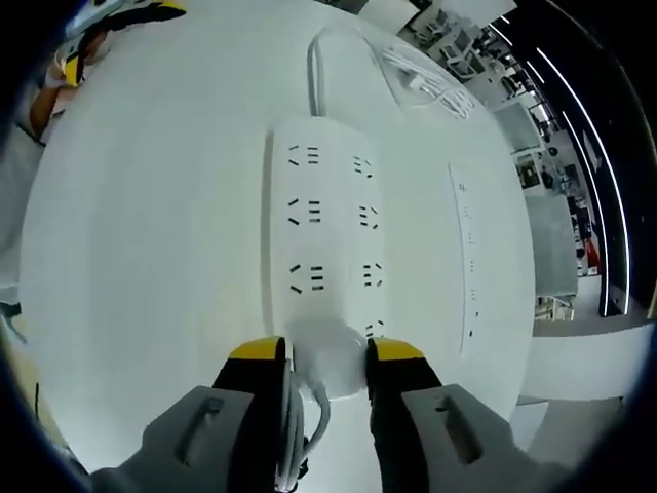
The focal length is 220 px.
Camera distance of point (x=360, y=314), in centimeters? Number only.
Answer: 14.4
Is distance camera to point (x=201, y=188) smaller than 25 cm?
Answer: yes
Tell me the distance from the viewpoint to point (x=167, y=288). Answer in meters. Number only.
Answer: 0.119
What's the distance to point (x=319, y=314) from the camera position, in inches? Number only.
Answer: 5.2
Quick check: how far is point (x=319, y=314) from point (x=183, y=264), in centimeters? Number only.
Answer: 10.0
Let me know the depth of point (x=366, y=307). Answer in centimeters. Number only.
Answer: 14.7
